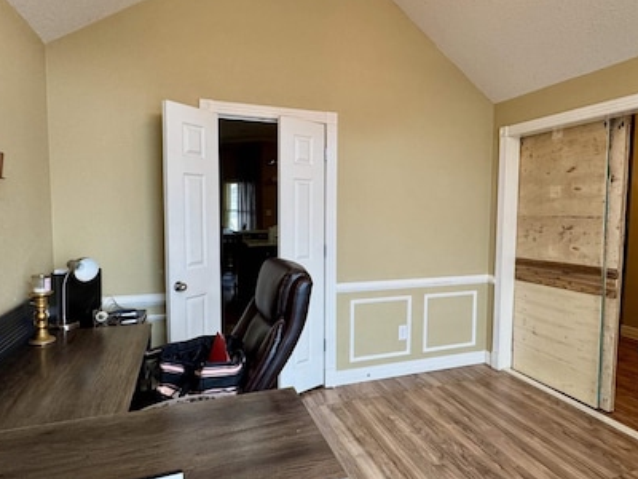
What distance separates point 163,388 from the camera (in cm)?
183

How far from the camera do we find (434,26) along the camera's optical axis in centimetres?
308

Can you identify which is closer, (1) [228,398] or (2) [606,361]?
(1) [228,398]

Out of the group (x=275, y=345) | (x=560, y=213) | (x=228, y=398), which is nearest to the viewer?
(x=228, y=398)

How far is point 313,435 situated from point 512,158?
9.79 ft

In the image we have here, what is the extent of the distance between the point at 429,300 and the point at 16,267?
108 inches

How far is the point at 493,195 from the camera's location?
137 inches

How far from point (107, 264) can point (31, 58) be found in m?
1.19

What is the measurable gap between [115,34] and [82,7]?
260mm

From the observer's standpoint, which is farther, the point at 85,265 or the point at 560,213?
the point at 560,213

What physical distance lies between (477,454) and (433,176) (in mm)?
2039

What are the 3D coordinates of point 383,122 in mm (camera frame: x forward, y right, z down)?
(3193, 522, -917)

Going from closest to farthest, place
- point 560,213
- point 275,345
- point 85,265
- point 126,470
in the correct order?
point 126,470 < point 275,345 < point 85,265 < point 560,213

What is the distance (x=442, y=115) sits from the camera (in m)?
3.34

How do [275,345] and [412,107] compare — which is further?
[412,107]

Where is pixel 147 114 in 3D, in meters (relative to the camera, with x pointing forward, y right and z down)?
(2.69, -1.06, -0.79)

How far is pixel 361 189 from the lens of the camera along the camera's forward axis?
125 inches

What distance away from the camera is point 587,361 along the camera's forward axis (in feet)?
9.12

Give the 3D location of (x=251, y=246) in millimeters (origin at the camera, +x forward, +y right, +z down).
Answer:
(5455, -847, 90)

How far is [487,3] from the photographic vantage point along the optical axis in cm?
258

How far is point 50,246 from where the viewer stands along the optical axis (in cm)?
253

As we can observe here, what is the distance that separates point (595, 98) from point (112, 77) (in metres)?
3.05

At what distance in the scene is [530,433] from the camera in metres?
2.47
